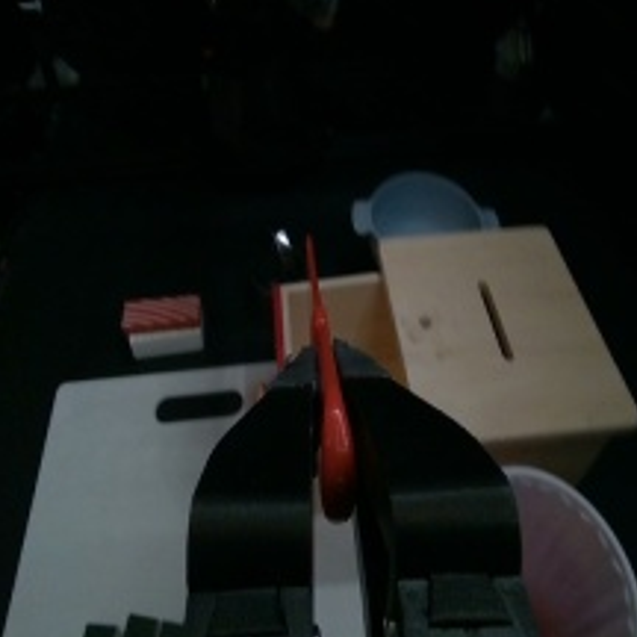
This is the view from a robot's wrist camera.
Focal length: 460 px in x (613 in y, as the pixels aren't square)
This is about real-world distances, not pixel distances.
distance between point (550, 608) and point (39, 381): 46.9 cm
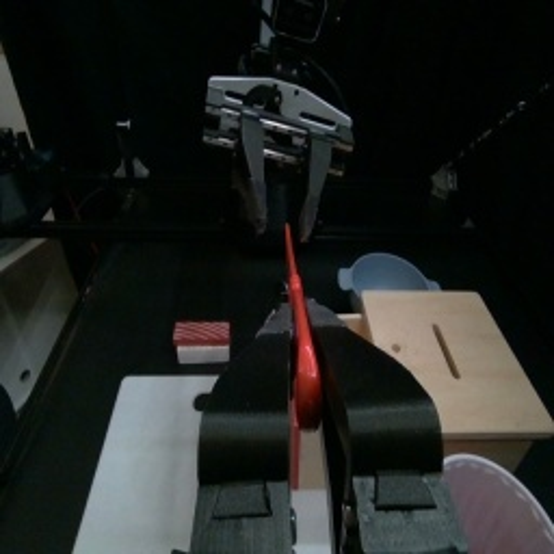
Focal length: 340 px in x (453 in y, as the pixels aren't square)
distance between point (187, 425) and point (373, 336): 24.1 cm
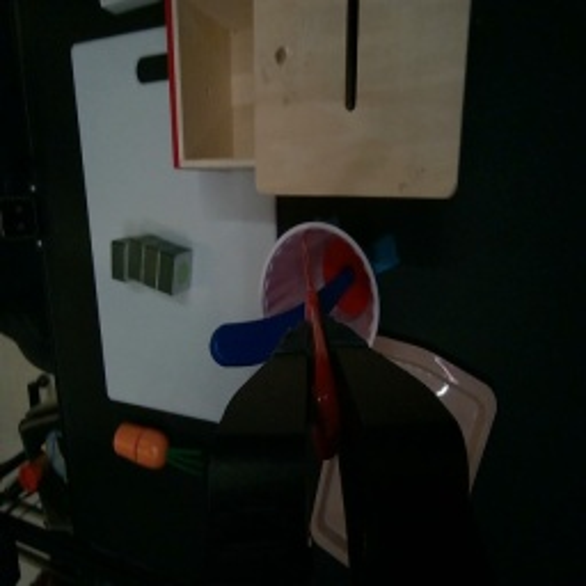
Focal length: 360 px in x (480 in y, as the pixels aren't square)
distance between point (216, 92) and point (557, 404): 42.5 cm
